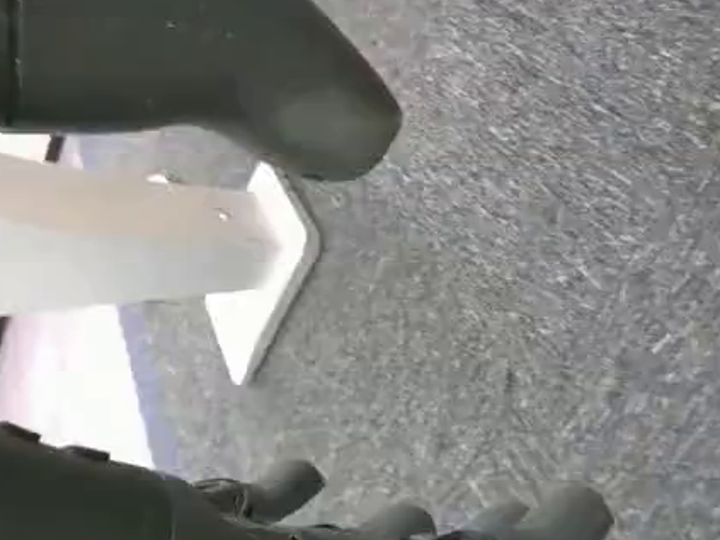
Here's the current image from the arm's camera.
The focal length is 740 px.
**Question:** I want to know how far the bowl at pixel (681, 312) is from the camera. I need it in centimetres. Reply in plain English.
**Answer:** The camera can't see the bowl from here.

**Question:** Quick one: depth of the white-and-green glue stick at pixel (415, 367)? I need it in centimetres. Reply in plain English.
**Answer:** The camera can't see the white-and-green glue stick from here.

**Question:** Depth estimate for the carpet at pixel (697, 249), please. I need it in centimetres. Reply in plain English.
**Answer:** It's about 65.8 centimeters away.

